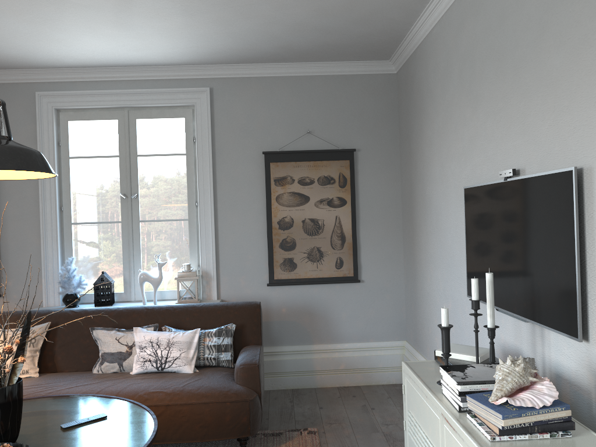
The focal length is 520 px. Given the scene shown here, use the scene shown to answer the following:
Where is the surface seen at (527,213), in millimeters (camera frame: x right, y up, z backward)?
(946, 28, -2131)

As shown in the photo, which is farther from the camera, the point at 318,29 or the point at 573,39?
the point at 318,29

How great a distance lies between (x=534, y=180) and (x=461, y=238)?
0.99 m

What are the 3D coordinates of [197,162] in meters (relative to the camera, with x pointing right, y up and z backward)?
(-0.85, 0.49, -4.35)

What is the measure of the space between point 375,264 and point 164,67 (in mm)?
2426

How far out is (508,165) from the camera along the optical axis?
2370 millimetres

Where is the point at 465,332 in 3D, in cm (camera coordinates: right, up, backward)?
(97, -65, -300)

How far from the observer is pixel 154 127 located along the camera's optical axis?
439 centimetres

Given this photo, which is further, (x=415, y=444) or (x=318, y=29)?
(x=318, y=29)

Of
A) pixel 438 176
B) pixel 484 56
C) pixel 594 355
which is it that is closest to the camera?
pixel 594 355

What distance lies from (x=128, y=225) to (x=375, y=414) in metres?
2.50

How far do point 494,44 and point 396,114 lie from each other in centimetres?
196

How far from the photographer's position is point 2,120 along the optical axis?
230 centimetres

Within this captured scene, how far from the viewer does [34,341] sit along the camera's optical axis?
355 centimetres

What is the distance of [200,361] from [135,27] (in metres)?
2.28

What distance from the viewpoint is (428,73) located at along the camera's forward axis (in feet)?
11.6

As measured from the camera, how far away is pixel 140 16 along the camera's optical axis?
3.24m

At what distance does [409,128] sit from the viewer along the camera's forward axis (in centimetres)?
409

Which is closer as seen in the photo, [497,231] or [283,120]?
[497,231]

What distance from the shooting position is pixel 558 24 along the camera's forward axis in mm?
1918

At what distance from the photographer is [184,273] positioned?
4.19 meters

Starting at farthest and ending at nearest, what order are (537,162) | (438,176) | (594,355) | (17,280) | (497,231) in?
(17,280), (438,176), (497,231), (537,162), (594,355)

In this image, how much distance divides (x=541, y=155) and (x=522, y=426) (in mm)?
1083
